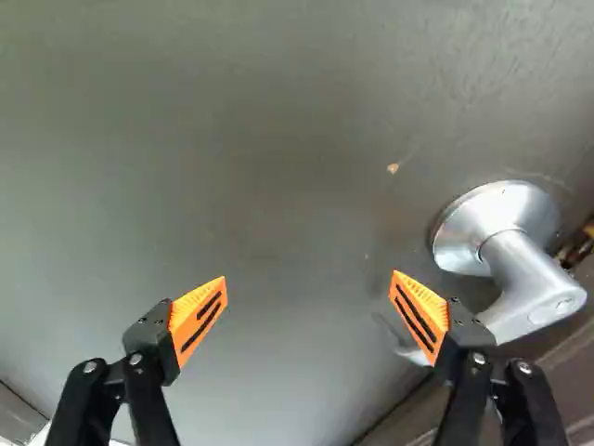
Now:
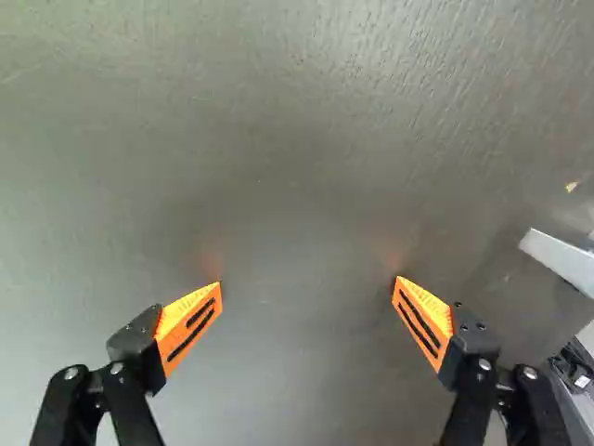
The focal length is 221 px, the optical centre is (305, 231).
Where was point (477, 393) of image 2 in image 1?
on the gripper
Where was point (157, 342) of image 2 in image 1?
on the gripper
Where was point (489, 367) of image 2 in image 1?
on the gripper
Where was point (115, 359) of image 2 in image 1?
on the gripper
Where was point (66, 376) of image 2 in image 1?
on the gripper
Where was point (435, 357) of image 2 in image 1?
on the gripper
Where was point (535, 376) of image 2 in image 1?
on the gripper
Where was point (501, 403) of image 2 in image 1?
on the gripper
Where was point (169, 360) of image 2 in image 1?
on the gripper
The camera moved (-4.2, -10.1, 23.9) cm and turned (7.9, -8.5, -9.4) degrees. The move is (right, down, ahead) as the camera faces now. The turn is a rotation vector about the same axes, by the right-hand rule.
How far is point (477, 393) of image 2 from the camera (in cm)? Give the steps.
In image 1: it moves with the camera, so can't triangulate
Depth by eye ≈ 8.9 cm
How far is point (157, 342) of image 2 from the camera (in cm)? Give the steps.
In image 1: it moves with the camera, so can't triangulate
Depth by eye ≈ 10.8 cm
